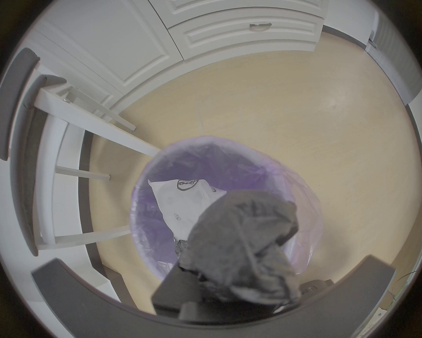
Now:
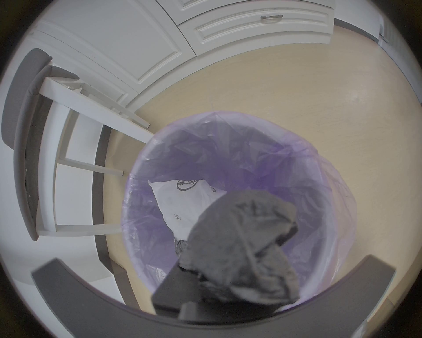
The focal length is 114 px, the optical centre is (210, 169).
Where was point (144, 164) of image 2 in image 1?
[148, 176]
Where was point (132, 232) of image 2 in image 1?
[141, 236]
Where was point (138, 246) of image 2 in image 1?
[148, 247]
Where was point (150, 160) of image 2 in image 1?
[153, 173]
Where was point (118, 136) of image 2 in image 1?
[103, 140]
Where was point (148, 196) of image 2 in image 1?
[152, 203]
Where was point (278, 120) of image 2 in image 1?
[259, 127]
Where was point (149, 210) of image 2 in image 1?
[152, 215]
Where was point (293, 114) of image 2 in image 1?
[272, 122]
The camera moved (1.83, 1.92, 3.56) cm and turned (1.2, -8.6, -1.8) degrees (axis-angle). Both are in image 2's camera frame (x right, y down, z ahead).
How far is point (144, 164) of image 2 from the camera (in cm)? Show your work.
In image 1: (148, 176)
Lens distortion: too large to triangulate
Depth by eye ≈ 13.0 cm
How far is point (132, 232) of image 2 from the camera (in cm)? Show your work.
In image 1: (141, 236)
Lens distortion: too large to triangulate
Depth by eye ≈ 13.0 cm
